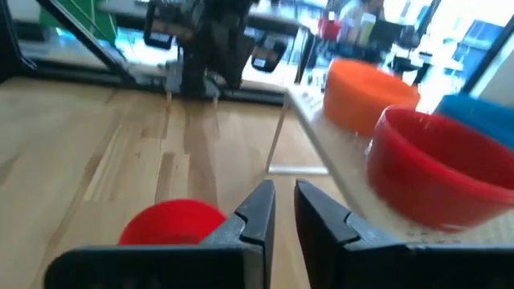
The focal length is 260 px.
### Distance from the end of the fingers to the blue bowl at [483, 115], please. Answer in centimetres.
33.9 cm

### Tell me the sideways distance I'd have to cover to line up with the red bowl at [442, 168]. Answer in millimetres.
107 mm to the right

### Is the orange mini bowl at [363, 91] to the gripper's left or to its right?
right

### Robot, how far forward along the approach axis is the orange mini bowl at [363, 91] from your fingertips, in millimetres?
194 mm

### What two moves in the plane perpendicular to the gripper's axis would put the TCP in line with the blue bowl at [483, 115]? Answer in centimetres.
26.1 cm to the right and 2.1 cm down

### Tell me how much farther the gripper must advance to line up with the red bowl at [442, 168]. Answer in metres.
0.058 m

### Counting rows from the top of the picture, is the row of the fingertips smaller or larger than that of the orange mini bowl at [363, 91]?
larger

